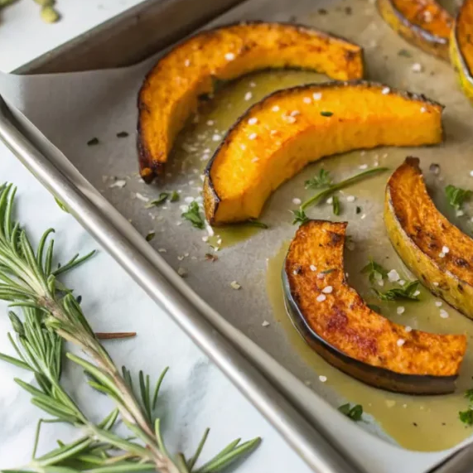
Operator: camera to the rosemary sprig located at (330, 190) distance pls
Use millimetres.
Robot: 746 mm.
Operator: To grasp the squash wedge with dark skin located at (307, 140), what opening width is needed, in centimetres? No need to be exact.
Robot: roughly 4 cm
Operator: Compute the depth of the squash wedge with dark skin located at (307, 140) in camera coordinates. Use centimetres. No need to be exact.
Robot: Around 75 cm.
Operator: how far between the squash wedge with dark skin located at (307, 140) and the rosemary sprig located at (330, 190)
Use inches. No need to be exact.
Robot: About 1 in apart.
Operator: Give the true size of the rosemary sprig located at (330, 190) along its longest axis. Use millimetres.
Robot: Best guess, 52 mm.
